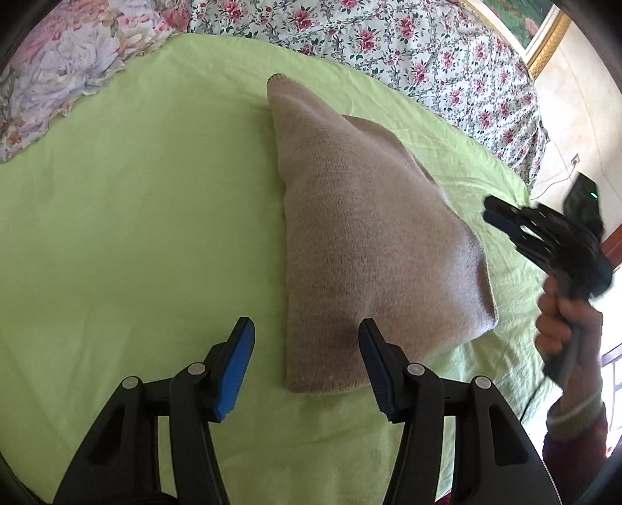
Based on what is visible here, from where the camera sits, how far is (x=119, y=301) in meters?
0.112

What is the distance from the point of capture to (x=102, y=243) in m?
0.122

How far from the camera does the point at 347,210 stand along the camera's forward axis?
14.0 centimetres

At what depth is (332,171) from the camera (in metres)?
0.151

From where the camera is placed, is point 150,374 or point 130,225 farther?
point 130,225

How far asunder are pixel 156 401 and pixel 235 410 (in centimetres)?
6.3

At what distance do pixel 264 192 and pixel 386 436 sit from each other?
8.67 inches

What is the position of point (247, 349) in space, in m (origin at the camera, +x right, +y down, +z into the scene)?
(-0.028, 0.041, 0.104)

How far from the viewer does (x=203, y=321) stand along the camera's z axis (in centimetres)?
13.1

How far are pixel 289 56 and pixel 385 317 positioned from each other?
47.7 cm

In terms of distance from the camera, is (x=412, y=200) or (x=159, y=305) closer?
(x=159, y=305)

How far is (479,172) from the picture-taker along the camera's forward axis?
46.9 cm

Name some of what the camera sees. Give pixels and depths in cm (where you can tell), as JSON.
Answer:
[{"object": "beige knit garment", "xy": [373, 241], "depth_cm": 13.7}, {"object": "floral quilt", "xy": [408, 51]}, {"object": "lilac flowered cover", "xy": [58, 70]}]

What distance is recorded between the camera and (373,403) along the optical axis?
141mm

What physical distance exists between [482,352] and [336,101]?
431 millimetres

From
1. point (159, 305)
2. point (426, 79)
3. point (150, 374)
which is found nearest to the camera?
point (150, 374)

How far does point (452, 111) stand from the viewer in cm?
46.3

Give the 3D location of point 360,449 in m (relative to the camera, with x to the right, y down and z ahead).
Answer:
(0.036, 0.126, 0.120)
